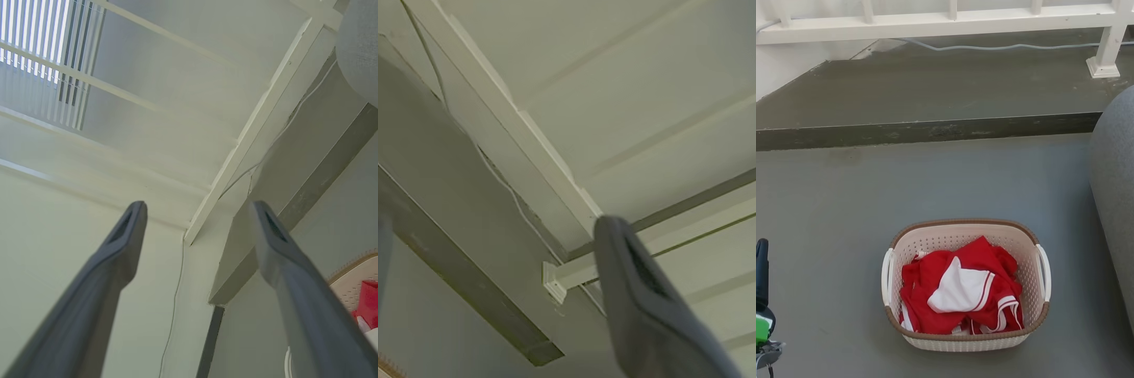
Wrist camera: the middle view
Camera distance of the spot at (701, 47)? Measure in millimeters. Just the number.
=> 1075
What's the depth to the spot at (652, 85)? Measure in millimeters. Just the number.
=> 1118
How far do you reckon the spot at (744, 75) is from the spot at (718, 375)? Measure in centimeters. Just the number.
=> 112.4
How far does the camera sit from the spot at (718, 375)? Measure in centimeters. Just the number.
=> 6.8
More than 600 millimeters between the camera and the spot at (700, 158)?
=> Yep
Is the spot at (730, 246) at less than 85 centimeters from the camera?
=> Nope
